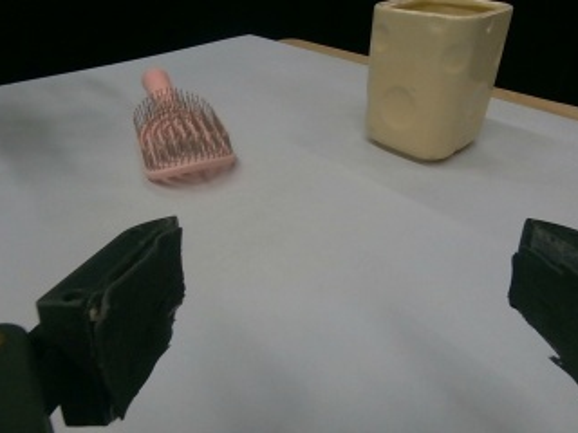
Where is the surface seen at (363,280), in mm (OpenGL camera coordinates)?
(41, -35, -215)

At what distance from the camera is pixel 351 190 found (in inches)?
11.26

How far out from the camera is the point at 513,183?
28.6 cm

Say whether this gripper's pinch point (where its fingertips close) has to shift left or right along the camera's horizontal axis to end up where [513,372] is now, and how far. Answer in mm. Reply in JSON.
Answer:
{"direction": "right", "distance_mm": 84}

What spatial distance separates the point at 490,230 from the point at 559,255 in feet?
0.617

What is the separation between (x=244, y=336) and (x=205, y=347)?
19 mm

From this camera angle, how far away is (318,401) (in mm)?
161

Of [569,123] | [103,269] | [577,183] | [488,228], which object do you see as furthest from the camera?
[569,123]

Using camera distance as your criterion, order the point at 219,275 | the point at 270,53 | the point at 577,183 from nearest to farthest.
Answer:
the point at 219,275 < the point at 577,183 < the point at 270,53

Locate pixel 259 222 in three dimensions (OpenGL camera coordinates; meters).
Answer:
(-0.019, -0.004, -0.260)

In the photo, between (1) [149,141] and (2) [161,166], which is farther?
(1) [149,141]

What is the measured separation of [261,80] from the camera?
0.490 metres

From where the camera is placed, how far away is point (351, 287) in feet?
0.690

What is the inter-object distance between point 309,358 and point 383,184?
15.5 centimetres

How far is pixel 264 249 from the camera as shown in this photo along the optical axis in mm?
238

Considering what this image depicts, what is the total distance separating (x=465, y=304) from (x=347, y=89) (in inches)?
12.84

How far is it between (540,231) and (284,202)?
20.8 centimetres

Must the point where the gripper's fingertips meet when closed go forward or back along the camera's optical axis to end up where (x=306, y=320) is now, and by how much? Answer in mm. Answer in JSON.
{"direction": "forward", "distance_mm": 83}

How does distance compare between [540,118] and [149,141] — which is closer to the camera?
[149,141]

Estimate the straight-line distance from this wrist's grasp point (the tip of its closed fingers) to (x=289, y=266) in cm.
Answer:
11.7

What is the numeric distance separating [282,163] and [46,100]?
31.8 cm

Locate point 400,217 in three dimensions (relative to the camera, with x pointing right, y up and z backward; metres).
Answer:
(0.074, -0.001, -0.257)

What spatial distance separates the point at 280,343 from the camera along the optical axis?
0.605ft

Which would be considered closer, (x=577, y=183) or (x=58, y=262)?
(x=58, y=262)

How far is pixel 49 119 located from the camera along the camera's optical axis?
41.1cm

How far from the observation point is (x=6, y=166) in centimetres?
33.5

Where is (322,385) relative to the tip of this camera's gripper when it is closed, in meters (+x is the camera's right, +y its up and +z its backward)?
(0.001, -0.066, -0.055)
